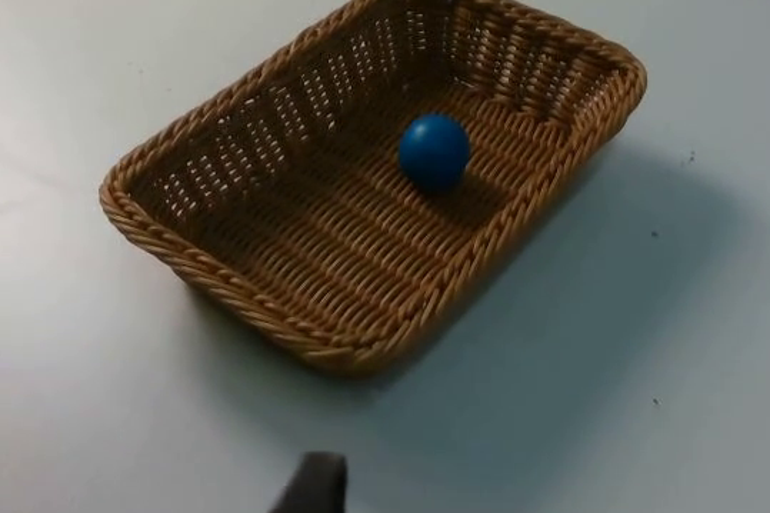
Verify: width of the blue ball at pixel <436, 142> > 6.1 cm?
No
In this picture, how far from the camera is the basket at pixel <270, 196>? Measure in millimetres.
Roughly 542 mm
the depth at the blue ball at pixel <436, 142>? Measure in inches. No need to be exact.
Roughly 20 in
